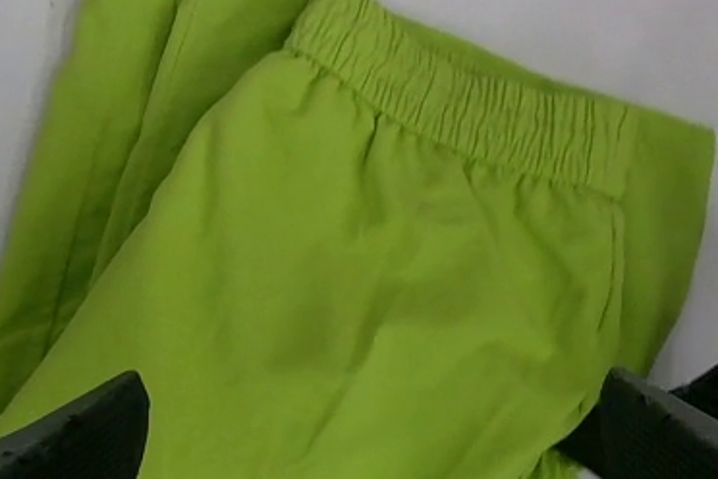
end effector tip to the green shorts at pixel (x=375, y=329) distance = 7 inches
